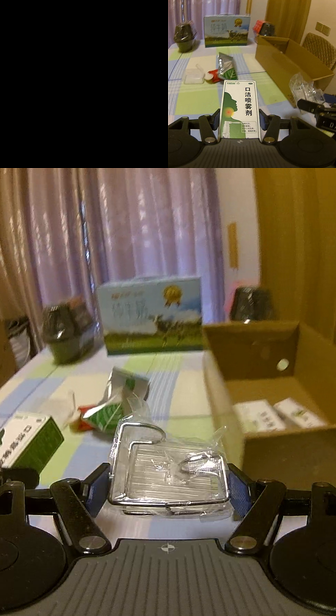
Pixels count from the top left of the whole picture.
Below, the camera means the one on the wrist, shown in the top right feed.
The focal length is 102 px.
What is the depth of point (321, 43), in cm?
62.1
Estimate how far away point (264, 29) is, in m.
0.56
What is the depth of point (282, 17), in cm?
68.7
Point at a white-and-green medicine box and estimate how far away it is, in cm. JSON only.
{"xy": [239, 107], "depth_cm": 13.9}
